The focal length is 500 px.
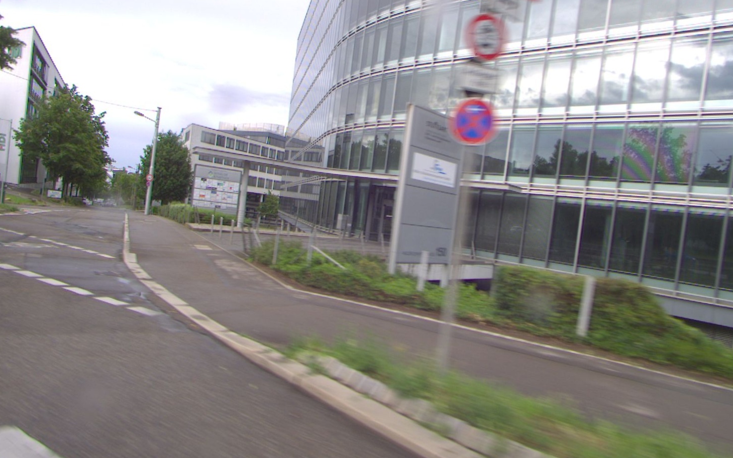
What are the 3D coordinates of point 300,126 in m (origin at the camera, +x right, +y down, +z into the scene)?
(-8.48, -12.68, 64.21)

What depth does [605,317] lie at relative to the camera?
23.9 ft

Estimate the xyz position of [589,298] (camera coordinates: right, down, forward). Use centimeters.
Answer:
(329, 98, 726)

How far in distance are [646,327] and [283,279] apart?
6901mm

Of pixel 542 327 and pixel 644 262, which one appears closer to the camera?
pixel 542 327

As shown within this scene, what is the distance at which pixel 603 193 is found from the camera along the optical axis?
23029 mm

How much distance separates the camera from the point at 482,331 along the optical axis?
7631mm

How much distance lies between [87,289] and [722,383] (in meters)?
9.20

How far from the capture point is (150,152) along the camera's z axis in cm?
6300

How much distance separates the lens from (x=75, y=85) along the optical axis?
7097cm

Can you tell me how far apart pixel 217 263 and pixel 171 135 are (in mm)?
57263

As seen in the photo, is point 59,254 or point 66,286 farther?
point 59,254

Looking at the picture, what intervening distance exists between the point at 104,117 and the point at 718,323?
78.1 meters

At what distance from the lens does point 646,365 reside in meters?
6.71

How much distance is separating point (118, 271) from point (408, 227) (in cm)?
692

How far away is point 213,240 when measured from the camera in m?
19.5

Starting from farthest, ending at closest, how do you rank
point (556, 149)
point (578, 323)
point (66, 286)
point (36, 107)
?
1. point (36, 107)
2. point (556, 149)
3. point (66, 286)
4. point (578, 323)

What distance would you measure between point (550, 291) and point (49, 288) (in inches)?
302

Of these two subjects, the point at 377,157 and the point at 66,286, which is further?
the point at 377,157

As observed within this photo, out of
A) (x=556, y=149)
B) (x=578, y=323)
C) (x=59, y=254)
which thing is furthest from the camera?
(x=556, y=149)

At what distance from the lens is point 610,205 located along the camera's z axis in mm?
22957

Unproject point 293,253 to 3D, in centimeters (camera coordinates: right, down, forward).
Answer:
(-179, 57, 1216)

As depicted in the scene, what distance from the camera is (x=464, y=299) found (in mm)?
9744
